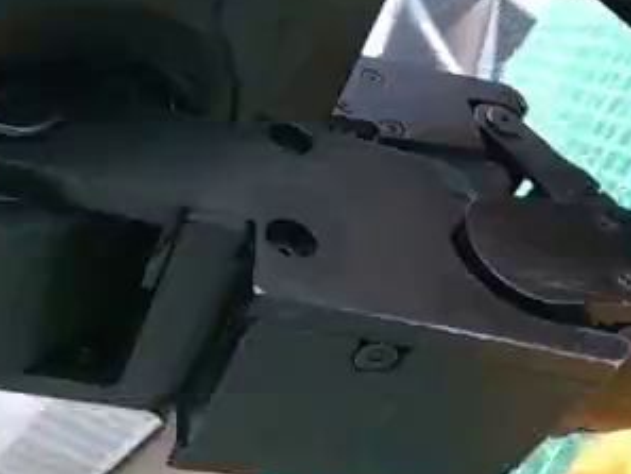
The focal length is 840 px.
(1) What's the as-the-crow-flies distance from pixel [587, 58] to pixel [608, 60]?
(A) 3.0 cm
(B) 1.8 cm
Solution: B
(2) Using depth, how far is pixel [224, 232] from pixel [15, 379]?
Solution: 2.2 cm.
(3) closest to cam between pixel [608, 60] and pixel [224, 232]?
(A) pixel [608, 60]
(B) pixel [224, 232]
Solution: B
